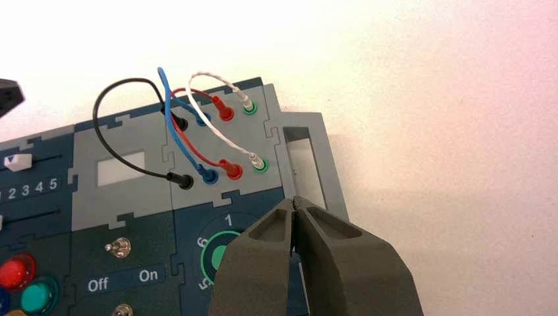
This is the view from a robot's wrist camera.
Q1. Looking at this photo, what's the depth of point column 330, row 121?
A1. Approx. 33.8 centimetres

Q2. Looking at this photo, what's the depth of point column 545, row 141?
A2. Approx. 29.4 centimetres

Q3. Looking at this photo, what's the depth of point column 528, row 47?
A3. Approx. 32.3 centimetres

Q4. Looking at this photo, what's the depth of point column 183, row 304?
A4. Approx. 22.6 centimetres

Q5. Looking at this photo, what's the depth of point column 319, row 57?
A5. Approx. 36.4 centimetres

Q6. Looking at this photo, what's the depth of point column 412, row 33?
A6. Approx. 35.2 centimetres

